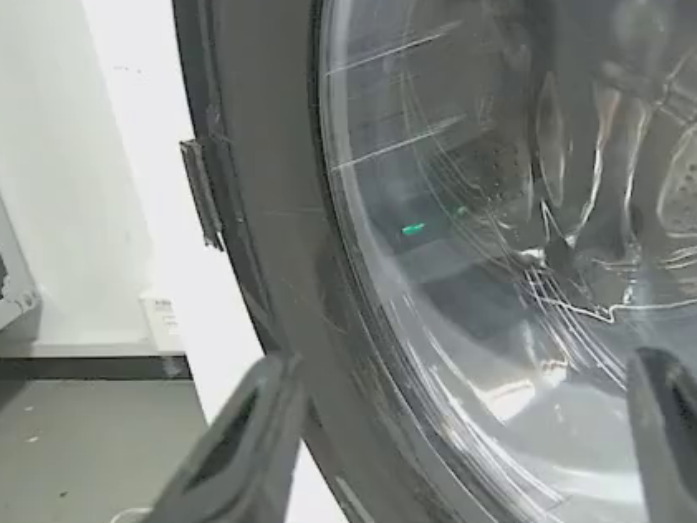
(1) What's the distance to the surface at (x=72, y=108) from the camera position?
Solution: 1.16 m or so.
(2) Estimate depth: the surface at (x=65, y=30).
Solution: Maybe 1.12 m.
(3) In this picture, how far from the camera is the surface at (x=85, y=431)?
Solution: It's about 1.21 m away.
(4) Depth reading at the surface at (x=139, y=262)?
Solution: About 1.23 m.
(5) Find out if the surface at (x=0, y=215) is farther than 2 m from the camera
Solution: No
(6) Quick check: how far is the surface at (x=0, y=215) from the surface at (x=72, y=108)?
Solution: Estimated: 0.21 m.
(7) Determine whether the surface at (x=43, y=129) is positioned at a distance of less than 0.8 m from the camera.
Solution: No
